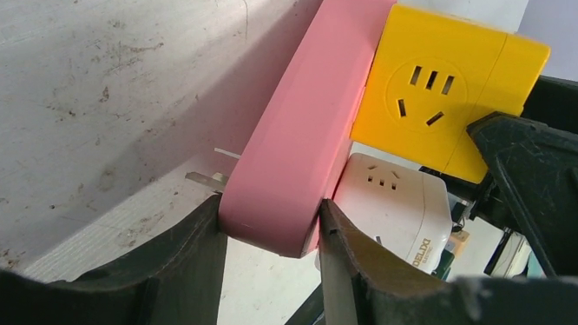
<question>to avoid bumping into the yellow plug cube at pixel [441, 89], should the gripper go left or right?</question>
<answer>left</answer>
<question>are your jaws left of the white adapter at pixel [393, 201]?</question>
<answer>Yep.</answer>
<question>Picture-wise, is the white adapter at pixel [393, 201] up or down from the yellow plug cube at pixel [441, 89]?</question>
<answer>down</answer>
<question>Which side of the image would the pink socket block at pixel [303, 131] move toward on its way to the white adapter at pixel [393, 201], the left or the right?</question>
<answer>right</answer>
<question>To reach the white adapter at pixel [393, 201], which vertical direction in the picture must the pink socket block at pixel [303, 131] travel?</question>
<answer>down</answer>
